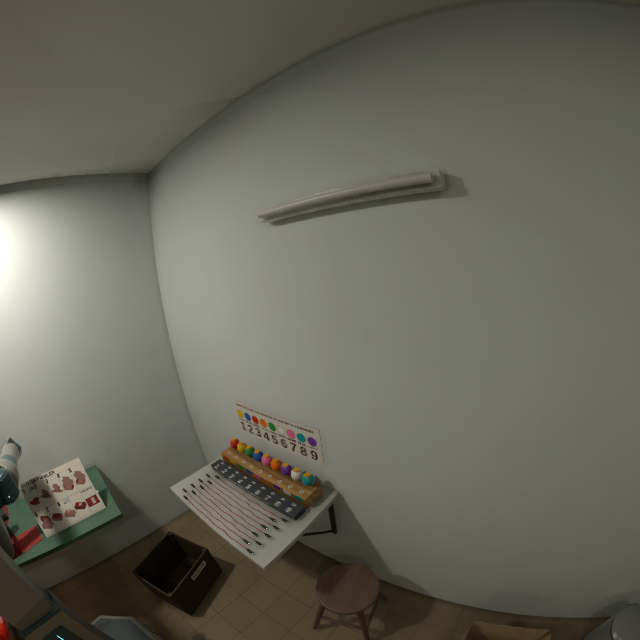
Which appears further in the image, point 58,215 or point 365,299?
point 58,215

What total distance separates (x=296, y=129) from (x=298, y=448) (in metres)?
1.341

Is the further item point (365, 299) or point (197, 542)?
point (197, 542)

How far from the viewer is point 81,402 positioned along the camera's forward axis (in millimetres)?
1315

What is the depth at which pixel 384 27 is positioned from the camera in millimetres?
570

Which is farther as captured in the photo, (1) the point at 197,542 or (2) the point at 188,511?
(2) the point at 188,511

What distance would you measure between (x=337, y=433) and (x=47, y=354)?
1.668m

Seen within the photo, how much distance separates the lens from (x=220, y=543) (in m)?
1.576

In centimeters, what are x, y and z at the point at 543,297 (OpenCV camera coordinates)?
(56.1, -5.6, 57.7)

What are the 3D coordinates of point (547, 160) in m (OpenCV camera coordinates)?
(0.555, -0.389, 0.477)

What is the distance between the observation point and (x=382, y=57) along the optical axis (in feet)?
2.031

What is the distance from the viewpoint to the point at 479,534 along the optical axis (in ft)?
2.649

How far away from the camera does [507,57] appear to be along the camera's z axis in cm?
42.4

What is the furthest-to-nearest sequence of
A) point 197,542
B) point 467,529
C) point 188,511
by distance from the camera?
point 188,511 > point 197,542 > point 467,529

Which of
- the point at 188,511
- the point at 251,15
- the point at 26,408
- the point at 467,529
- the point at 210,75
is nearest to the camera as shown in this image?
the point at 251,15

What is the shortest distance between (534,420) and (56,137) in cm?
212.2

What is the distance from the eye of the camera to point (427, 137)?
0.642 m

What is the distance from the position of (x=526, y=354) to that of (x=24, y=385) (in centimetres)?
228.5

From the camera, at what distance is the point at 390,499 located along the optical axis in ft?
3.380

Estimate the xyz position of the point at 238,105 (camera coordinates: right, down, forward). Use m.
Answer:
(-0.355, -0.934, 0.990)

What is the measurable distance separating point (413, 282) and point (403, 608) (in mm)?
1742

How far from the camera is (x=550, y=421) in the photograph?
61.2 centimetres

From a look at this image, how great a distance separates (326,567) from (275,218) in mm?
1981
